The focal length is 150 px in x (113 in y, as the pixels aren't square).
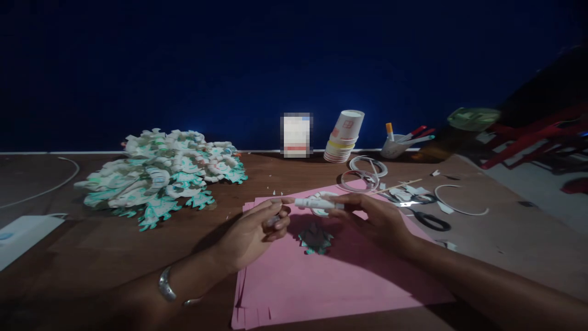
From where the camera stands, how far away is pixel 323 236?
26.2 centimetres

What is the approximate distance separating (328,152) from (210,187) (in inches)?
13.16

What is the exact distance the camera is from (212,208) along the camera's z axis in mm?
312

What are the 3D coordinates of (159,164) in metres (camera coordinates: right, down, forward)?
(-0.295, -0.007, 0.335)

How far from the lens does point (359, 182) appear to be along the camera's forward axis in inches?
14.59

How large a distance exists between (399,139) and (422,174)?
0.139 m

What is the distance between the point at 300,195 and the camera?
0.339m

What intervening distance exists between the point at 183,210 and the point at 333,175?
0.363 meters

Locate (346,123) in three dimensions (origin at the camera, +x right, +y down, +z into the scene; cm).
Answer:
(13.1, -13.1, 33.0)

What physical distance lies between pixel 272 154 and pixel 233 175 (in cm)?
15.2

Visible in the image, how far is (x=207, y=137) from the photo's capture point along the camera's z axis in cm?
157.3

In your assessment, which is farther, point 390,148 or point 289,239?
point 390,148

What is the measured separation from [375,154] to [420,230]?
301mm

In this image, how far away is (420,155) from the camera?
0.448 metres

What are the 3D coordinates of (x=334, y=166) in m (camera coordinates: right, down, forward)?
(0.132, -0.001, 0.425)

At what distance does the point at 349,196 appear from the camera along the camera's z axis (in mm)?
210

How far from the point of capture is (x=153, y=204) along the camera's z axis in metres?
0.297

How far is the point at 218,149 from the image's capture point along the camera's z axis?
1.325ft

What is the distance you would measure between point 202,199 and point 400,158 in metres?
0.568
